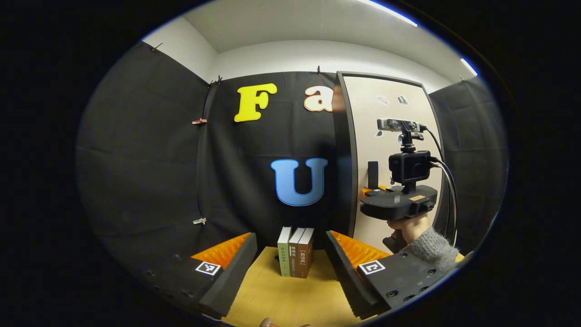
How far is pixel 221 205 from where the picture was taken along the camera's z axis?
2.728 feet

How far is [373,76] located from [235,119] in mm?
821

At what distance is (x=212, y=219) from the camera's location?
2.645 ft

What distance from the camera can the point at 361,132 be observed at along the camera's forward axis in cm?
40.0

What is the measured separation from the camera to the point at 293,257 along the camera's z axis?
0.478 meters

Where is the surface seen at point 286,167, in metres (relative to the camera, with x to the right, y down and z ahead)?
(-0.013, 0.020, 0.853)

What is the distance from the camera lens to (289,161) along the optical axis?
85.3 centimetres

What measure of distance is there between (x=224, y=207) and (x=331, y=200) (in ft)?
2.207

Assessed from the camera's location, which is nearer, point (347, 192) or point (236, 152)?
point (347, 192)

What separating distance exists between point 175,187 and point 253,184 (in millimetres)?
472

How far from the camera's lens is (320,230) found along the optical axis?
0.820 meters

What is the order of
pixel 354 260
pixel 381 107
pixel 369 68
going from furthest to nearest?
pixel 369 68 → pixel 381 107 → pixel 354 260

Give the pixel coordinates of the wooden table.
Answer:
[281,295]

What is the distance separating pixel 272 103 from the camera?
0.871m

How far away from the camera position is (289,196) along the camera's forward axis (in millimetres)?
848

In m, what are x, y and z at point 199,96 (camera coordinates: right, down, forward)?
(-0.635, -0.554, 0.787)

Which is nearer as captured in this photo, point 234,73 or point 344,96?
point 344,96

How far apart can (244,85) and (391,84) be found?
932mm
